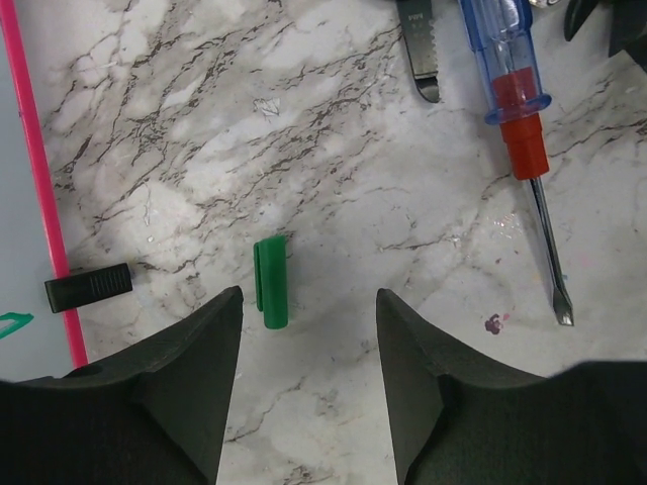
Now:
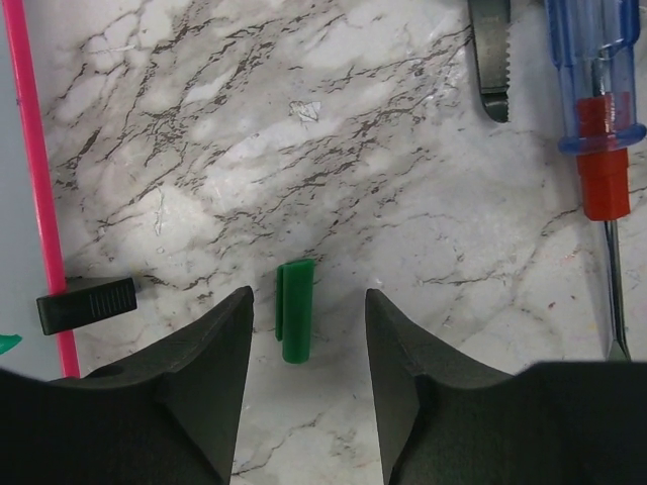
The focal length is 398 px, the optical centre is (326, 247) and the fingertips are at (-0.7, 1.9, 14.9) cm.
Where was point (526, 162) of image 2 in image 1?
[461, 136]
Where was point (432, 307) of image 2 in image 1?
[393, 271]
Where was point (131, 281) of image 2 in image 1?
[126, 266]
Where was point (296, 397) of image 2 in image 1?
[281, 363]
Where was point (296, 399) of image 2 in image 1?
[281, 365]
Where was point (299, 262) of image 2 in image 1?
[273, 240]
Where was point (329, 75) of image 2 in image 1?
[285, 74]
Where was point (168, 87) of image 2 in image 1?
[147, 95]
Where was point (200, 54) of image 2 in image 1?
[173, 64]
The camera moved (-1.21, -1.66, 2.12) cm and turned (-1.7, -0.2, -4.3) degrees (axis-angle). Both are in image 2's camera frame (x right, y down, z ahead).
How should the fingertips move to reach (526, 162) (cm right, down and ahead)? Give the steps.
Same point in image 1: (461, 136)
Lens distortion: small
Corrected for the turn = (461, 136) rotated by (1.7, 0.2, 4.3) degrees = (472, 134)
Disparity in x = 472 - 526 = -54 px
Pixels from centre = 472 - 326 = 146 px
Depth = (focal length * move right - pixels from centre * move ahead) / disparity = (398 * (-1.21) - 146 * 2.12) / (-54) = (-481.58 - 309.52) / (-54) = -791.1 / (-54) = 14.7 cm
Right of the camera = (x - centre x) * depth / focal length = (526 - 326) * 14.7 / 398 = 7.4 cm
Down from the camera = (y - centre y) * depth / focal length = (162 - 247) * 14.7 / 398 = -3.1 cm
Offset = (right, down, depth) - fingertips = (7.4, -3.1, 14.7) - (-0.7, 1.9, 14.9) = (8.1, -5.0, -0.2) cm
Between the fingers? no
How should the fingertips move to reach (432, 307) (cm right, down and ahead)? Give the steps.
Same point in image 1: (393, 271)
Lens distortion: small
Corrected for the turn = (393, 271) rotated by (1.7, 0.2, 4.3) degrees = (393, 264)
Disparity in y = 264 - 307 = -43 px
Pixels from centre = 264 - 247 = 17 px
Depth = (focal length * move down - pixels from centre * move ahead) / disparity = (398 * (-1.66) - 17 * 2.12) / (-43) = (-660.68 - 36.04) / (-43) = -696.72 / (-43) = 16.2 cm
Right of the camera = (x - centre x) * depth / focal length = (432 - 326) * 16.2 / 398 = 4.3 cm
Down from the camera = (y - centre y) * depth / focal length = (307 - 247) * 16.2 / 398 = 2.4 cm
Offset = (right, down, depth) - fingertips = (4.3, 2.4, 16.2) - (-0.7, 1.9, 14.9) = (5.0, 0.5, 1.3) cm
Between the fingers? maybe
